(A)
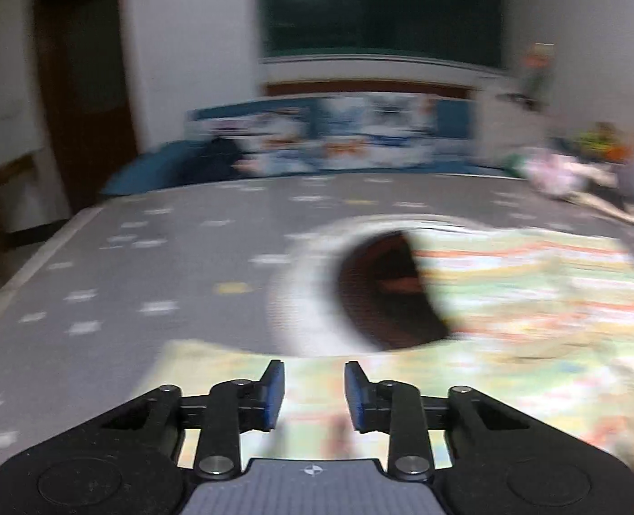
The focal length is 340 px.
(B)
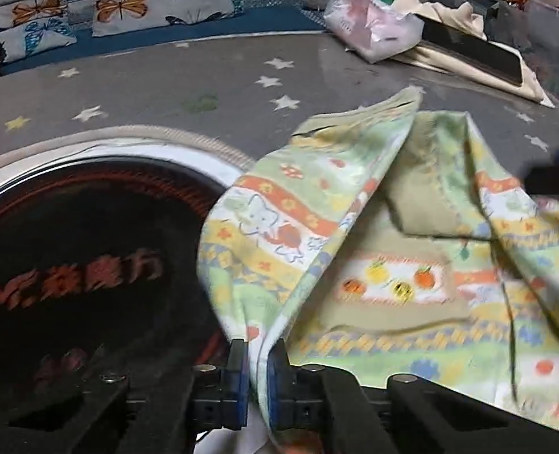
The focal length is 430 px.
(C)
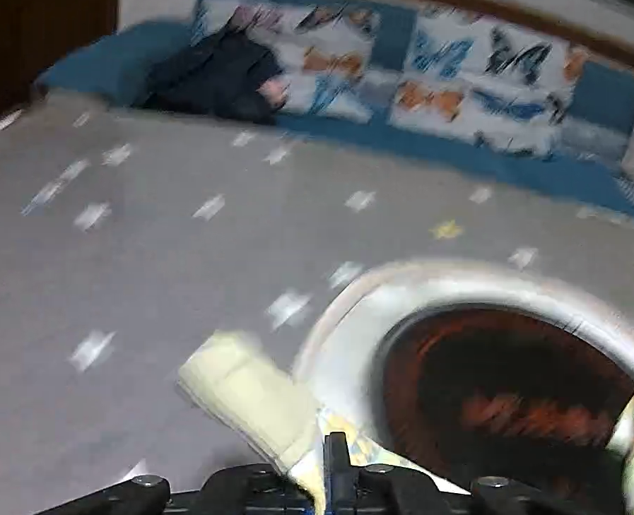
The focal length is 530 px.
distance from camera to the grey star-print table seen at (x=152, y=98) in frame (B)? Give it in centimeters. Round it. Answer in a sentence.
I'd estimate 37 cm.

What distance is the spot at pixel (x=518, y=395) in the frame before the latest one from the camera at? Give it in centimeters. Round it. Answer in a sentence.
The camera is 18 cm from the spot at pixel (x=518, y=395) in the frame before the latest one.

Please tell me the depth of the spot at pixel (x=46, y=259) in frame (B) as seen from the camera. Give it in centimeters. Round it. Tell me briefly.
23 cm from the camera.

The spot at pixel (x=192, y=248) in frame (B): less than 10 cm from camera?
No

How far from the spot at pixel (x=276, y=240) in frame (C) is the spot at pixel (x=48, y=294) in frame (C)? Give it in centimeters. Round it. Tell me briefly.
Looks like 18 cm.

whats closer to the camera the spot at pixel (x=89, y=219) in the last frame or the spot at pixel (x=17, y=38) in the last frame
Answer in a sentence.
The spot at pixel (x=89, y=219) in the last frame is closest.

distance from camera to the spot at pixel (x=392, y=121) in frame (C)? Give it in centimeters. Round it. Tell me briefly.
Roughly 169 cm from the viewpoint.

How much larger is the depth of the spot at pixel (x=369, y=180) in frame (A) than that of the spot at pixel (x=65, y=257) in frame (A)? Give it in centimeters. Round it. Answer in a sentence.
It's 16 cm deeper.

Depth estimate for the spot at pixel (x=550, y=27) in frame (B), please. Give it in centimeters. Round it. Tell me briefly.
Maybe 117 cm.

